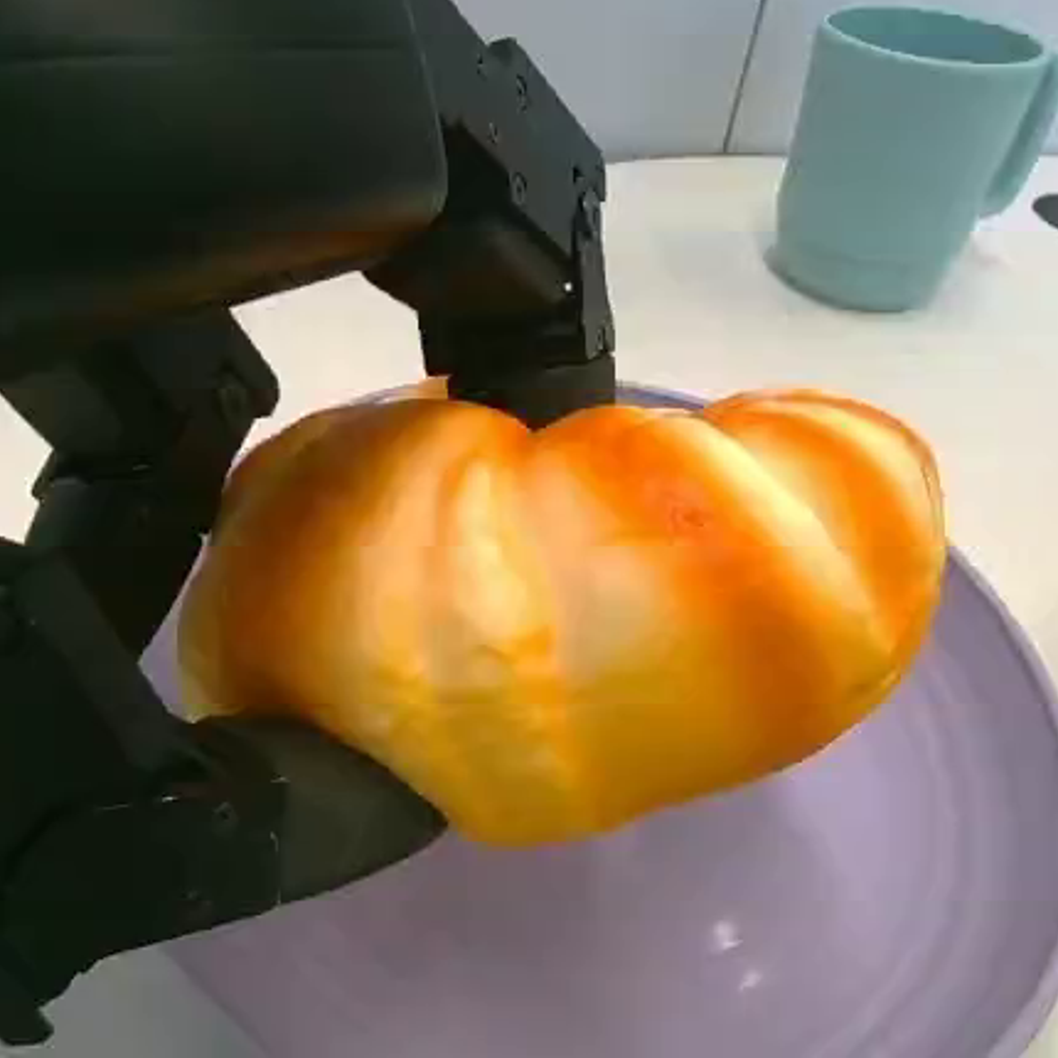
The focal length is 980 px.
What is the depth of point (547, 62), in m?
0.42
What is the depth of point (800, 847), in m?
0.20
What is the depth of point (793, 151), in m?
0.36
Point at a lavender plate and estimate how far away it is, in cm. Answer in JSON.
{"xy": [882, 899], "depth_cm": 18.6}
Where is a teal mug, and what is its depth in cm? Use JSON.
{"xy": [926, 111], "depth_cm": 31.5}
